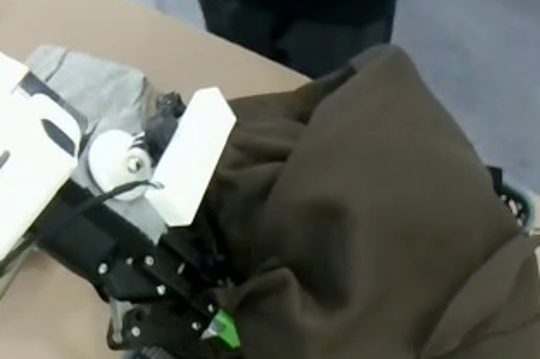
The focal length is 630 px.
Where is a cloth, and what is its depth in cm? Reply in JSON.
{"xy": [387, 296], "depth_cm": 37.0}
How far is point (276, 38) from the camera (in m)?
0.858
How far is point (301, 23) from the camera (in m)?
0.814
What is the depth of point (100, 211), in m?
0.339
